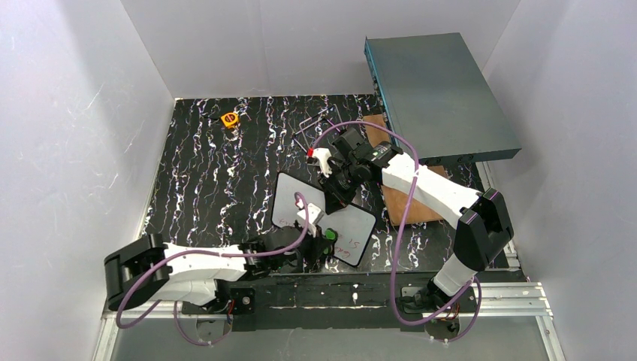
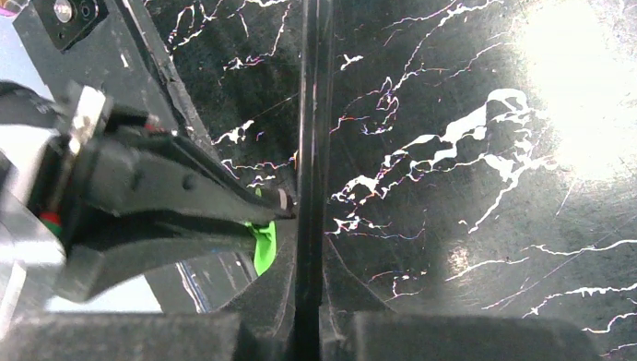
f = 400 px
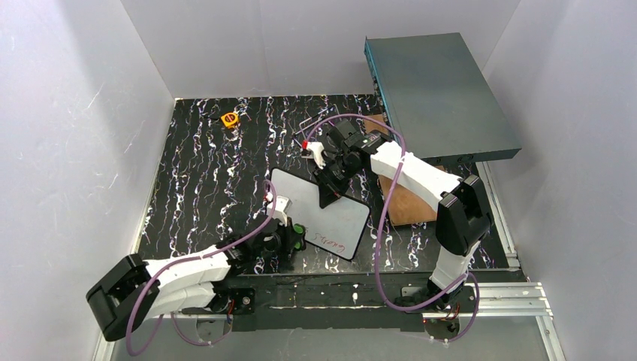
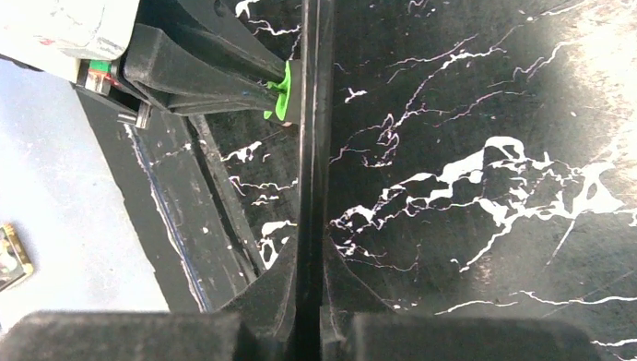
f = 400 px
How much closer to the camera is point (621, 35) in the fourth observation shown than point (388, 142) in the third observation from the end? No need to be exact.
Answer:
0.07 m
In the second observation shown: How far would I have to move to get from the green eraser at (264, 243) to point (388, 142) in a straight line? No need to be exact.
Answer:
0.11 m
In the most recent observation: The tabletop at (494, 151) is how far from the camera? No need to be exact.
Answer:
0.23 m
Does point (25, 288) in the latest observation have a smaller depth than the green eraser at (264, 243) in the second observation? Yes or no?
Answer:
no
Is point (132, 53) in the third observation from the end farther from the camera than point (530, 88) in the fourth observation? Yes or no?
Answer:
yes
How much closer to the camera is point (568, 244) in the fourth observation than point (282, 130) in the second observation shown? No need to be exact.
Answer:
0.07 m
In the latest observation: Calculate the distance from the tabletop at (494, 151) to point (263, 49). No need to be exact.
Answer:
0.14 m
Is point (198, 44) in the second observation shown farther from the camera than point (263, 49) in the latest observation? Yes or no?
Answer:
yes
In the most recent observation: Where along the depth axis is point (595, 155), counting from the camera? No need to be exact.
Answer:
0.21 m
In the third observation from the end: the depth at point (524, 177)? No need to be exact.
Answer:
0.24 m
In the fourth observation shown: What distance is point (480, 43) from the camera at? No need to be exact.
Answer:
0.22 m
